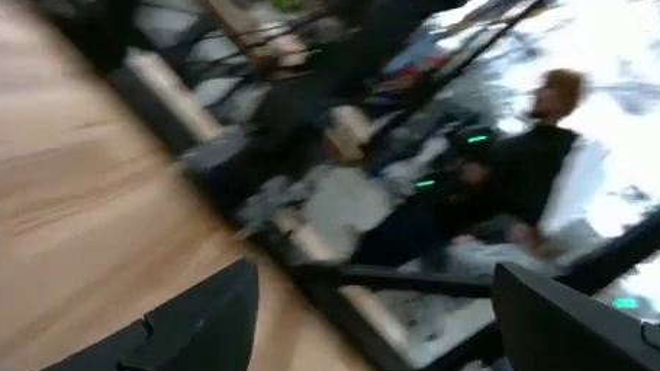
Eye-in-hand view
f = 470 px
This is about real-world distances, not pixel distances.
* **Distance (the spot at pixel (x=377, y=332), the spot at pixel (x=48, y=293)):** 432 mm
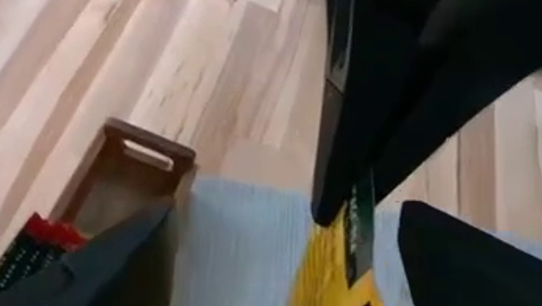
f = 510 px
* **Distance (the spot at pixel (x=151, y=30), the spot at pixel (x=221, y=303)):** 269 mm
